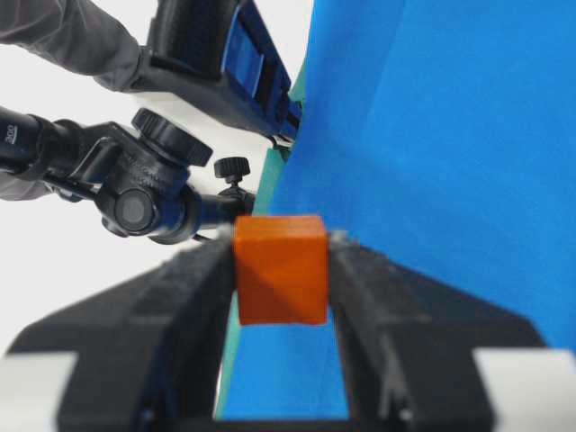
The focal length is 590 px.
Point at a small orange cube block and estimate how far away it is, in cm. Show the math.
Location: (281, 268)
Edge pixels: (280, 216), (280, 324)
Size in the image = 324 - 216 = 108 px
Real size ~ 2.9 cm
Depth = focal length * real size / size in the image = 590 * 2.9 / 108 = 15.8 cm
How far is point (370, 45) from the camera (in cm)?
41.2
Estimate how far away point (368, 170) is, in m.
0.41
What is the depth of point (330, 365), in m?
0.42
